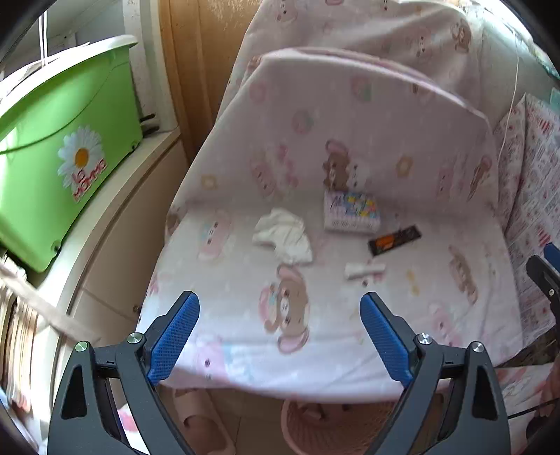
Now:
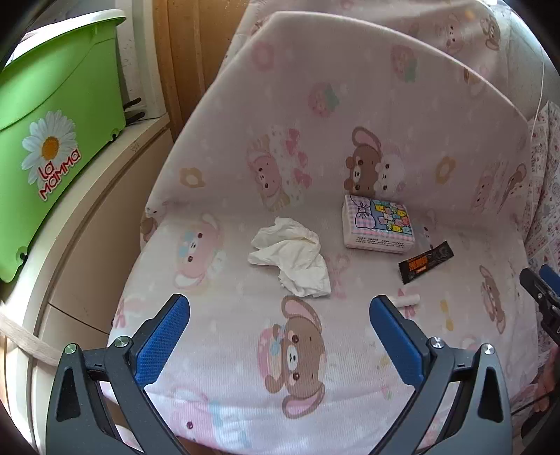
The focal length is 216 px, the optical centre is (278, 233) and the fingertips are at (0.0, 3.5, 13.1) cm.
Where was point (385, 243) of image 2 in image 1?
[355, 225]
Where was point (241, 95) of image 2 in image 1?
[243, 123]
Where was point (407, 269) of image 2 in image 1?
[375, 245]
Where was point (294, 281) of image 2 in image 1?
[285, 253]
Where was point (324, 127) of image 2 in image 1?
[304, 141]
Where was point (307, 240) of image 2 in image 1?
[294, 224]
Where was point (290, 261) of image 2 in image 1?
[282, 239]
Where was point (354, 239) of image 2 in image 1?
[330, 223]
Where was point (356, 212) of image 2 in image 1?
[331, 203]
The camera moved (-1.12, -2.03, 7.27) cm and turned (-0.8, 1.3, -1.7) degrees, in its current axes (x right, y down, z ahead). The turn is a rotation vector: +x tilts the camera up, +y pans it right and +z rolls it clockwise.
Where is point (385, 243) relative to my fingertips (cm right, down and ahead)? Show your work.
In image 1: (355, 225)
Lens distortion: too large to triangulate
Estimated depth: about 18.8 cm
Right of the camera: about 10.3 cm
Down from the camera: about 0.9 cm
From the fingertips = (right, down, depth) - fingertips = (10.3, 0.9, 18.8) - (0.0, 3.5, 13.1) = (10.3, -2.6, 5.7) cm
Would closing now pinch that exact spot? no
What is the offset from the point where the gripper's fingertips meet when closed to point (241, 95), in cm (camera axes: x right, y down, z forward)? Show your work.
In image 1: (243, 123)
Lens distortion: too large to triangulate
Estimated depth: about 14.9 cm
Right of the camera: about -3.1 cm
Down from the camera: about -11.4 cm
From the fingertips = (right, down, depth) - fingertips = (-3.1, -11.4, 14.9) - (0.0, 3.5, 13.1) = (-3.1, -14.9, 1.8) cm
Would closing now pinch that exact spot? no
